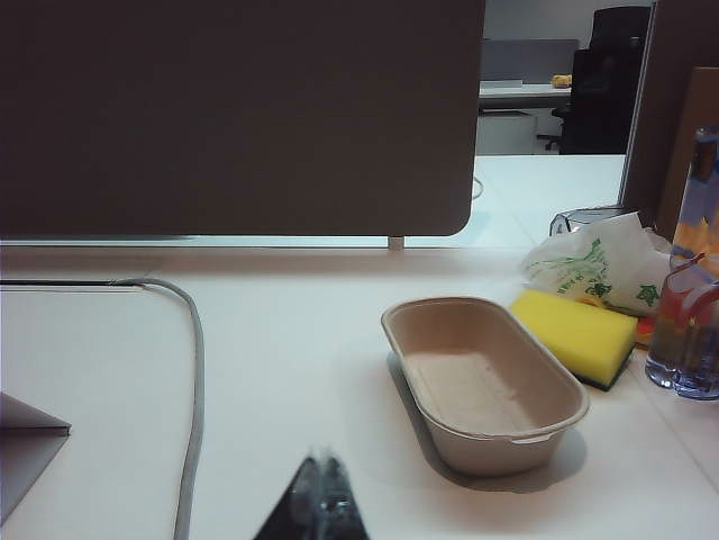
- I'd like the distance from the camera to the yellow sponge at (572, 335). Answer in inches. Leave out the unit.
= 16.7
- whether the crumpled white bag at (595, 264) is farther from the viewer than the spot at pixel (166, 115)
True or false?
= false
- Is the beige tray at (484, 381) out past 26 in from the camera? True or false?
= false
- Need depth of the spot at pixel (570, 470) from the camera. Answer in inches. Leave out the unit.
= 13.1
